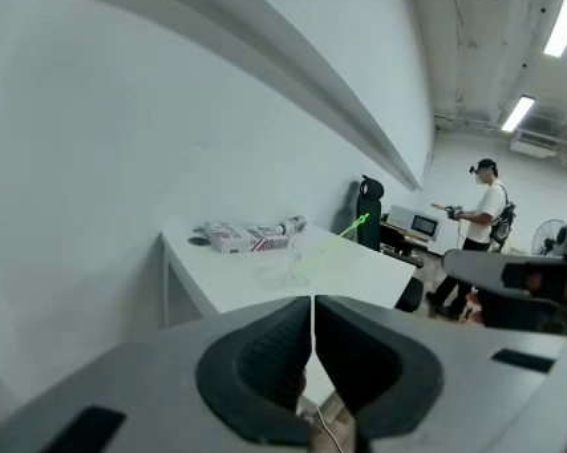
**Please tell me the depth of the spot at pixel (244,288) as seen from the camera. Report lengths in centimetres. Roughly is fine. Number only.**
44

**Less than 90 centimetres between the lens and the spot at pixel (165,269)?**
Yes.

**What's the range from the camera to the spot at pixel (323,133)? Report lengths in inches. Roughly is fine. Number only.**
39

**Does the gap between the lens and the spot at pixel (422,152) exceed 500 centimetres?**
No.

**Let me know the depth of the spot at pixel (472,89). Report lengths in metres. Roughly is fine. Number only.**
2.05

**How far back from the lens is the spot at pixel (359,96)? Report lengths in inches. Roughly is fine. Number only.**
33

